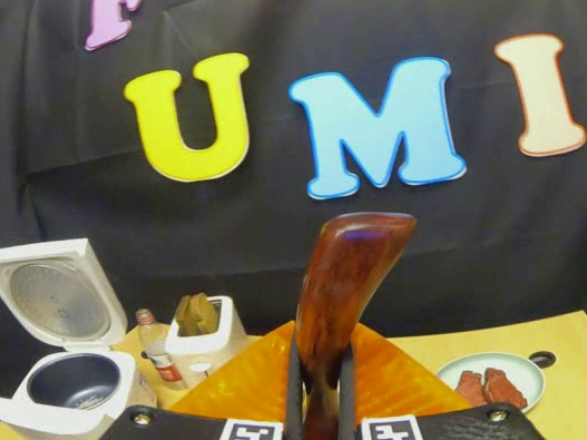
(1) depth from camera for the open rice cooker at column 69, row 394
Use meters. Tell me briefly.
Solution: Around 0.500 meters.
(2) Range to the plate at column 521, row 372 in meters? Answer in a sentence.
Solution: It's roughly 0.484 meters from the lens.
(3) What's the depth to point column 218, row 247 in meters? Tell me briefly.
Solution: About 0.852 meters.
